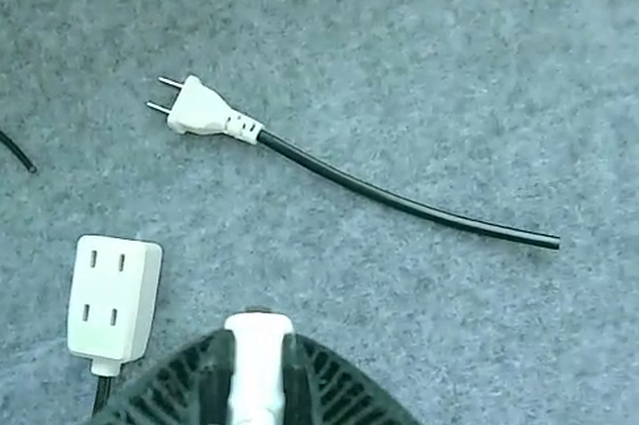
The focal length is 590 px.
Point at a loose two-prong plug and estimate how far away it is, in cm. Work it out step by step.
Position in the image: (200, 108)
Opposite edges: (191, 132), (218, 95)
Apparent size = sqrt((218 - 191)^2 + (132 - 95)^2) = 46 px
Physical size ≈ 1.9 cm
Depth = focal length * physical size / apparent size = 590 * 1.9 / 46 = 24.4 cm
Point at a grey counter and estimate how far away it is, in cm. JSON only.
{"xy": [523, 84], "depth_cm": 25.2}
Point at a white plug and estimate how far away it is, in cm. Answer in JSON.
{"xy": [256, 366], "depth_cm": 12.3}
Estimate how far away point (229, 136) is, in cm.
26.5
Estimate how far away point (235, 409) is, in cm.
11.5
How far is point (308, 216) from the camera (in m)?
0.258
